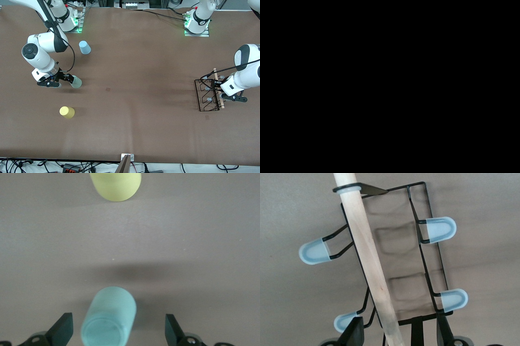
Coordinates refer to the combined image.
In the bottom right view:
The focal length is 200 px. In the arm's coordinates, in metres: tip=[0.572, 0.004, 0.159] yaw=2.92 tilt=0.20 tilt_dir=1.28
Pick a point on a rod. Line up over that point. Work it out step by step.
Rod: at (368, 250)
Where the gripper would land: (407, 260)
Gap right in the image: about -0.023 m
Gap up in the image: about 0.062 m
Image right, in the arm's axes = (cos(yaw), sin(yaw)) = (cos(2.92), sin(2.92)) = (-0.976, 0.220)
Image up, in the arm's axes = (-sin(yaw), cos(yaw)) = (-0.220, -0.976)
Move = gap right * image right + gap up * image up = -0.023 * (-0.976, 0.220) + 0.062 * (-0.220, -0.976) = (0.009, -0.066) m
Goal = tip + move = (0.572, 0.004) + (0.009, -0.066) = (0.581, -0.062) m
Length of the move = sqrt(0.009^2 + (-0.066)^2) = 0.067 m
Lined up to begin with (within 0.02 m)? 0.067 >= 0.02, so no
